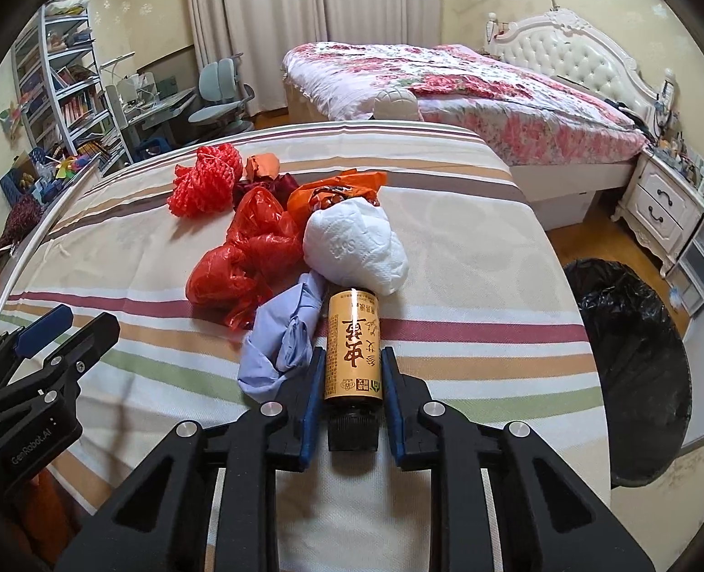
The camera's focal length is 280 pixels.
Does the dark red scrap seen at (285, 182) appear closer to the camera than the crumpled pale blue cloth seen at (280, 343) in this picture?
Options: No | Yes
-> No
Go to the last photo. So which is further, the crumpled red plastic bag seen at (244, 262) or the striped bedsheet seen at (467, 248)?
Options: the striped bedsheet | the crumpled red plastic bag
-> the striped bedsheet
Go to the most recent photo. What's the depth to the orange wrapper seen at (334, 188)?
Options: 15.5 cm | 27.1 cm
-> 15.5 cm
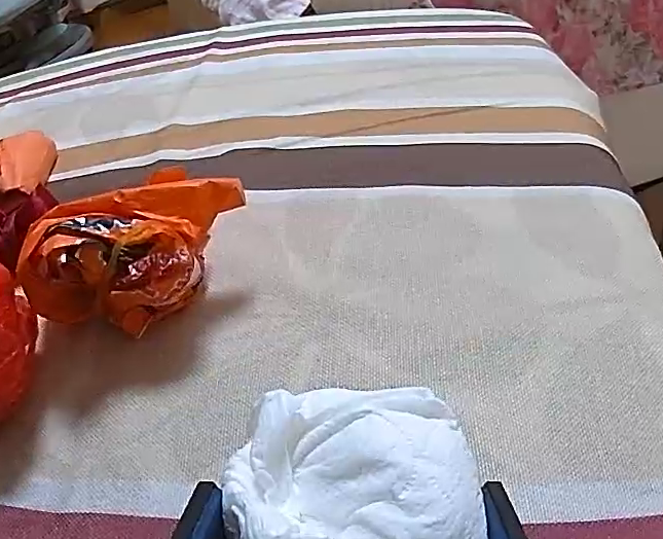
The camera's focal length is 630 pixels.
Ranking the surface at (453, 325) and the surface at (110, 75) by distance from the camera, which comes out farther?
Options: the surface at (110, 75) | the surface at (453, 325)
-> the surface at (110, 75)
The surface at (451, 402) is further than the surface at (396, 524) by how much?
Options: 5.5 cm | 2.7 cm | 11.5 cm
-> 5.5 cm
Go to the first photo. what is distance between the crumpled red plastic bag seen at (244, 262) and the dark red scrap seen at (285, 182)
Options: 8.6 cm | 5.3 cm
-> 8.6 cm
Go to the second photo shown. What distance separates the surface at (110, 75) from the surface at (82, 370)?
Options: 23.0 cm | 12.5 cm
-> 23.0 cm
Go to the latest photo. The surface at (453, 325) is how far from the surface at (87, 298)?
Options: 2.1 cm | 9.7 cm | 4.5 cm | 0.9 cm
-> 9.7 cm
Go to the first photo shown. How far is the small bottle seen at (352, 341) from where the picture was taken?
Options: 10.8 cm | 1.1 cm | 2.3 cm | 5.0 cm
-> 10.8 cm
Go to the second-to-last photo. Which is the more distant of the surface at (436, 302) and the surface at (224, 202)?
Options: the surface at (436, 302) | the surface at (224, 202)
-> the surface at (224, 202)
